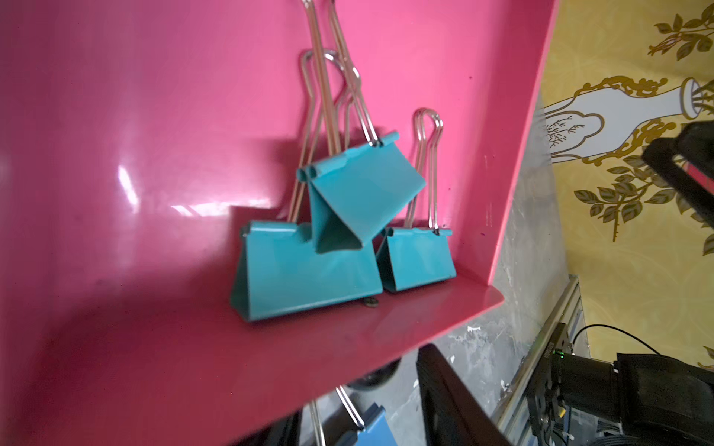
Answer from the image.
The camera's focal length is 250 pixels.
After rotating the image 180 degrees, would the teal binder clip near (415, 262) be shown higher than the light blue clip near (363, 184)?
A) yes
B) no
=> A
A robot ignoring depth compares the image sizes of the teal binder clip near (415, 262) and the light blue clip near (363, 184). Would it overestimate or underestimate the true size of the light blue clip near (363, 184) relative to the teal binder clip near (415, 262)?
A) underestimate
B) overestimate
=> B
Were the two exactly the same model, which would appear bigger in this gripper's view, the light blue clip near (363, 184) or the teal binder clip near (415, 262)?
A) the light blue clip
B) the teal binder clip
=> A
